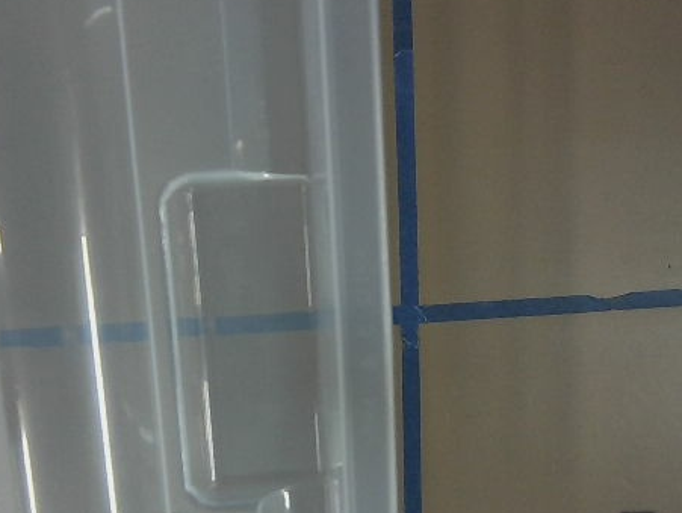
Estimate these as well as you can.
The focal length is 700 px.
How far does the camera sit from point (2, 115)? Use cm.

34.2

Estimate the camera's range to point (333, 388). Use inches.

15.0

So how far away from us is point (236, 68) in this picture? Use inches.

13.8

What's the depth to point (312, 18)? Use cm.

35.2

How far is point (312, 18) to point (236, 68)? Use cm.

4.5

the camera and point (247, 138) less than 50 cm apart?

Yes.

